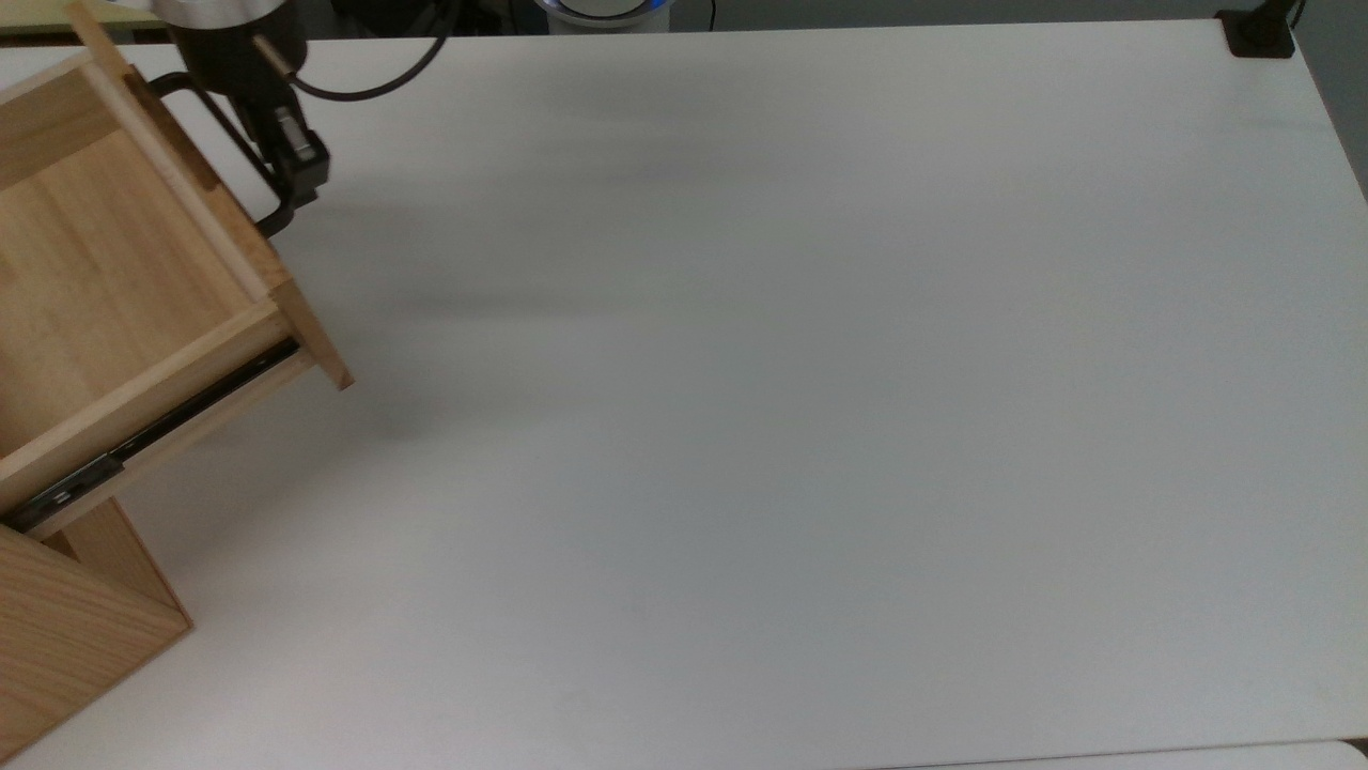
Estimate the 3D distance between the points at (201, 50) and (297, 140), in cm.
7.5
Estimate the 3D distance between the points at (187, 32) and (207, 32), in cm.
1.1
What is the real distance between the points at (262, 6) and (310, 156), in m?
0.100
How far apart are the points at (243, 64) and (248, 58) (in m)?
0.005
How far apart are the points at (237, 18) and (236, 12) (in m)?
0.004
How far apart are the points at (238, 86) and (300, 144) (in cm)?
5.0
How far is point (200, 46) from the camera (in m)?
0.553
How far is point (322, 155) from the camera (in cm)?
61.9
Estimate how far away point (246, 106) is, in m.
0.611
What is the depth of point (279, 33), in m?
0.570
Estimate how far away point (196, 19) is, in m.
0.529
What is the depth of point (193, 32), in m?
0.549
